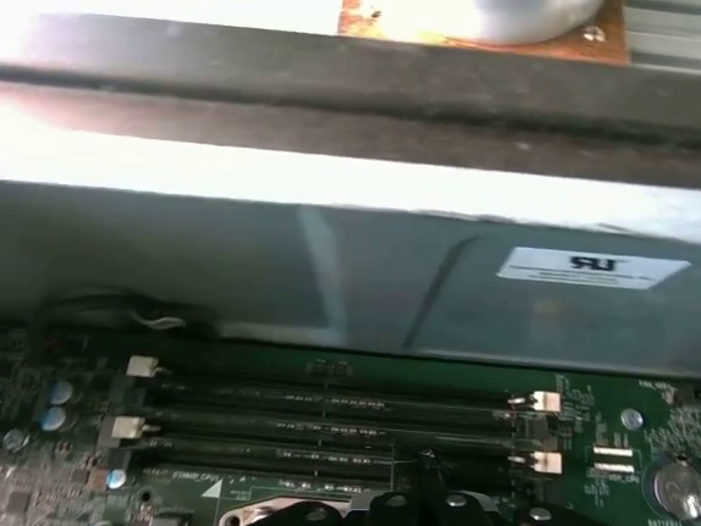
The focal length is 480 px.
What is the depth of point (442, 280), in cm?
10.2
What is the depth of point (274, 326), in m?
0.168
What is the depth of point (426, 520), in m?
0.106
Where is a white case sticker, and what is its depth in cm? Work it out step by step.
Position in the image: (566, 266)
Opposite edges: (504, 262), (670, 275)
Apparent size = √((670 - 504)² + (275 - 262)²) = 167 px
Real size ≈ 3.1 cm
Depth = focal length · real size / apparent size = 480 · 3.1 / 167 = 8.9 cm
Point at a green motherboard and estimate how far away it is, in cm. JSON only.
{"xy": [155, 442], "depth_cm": 17.1}
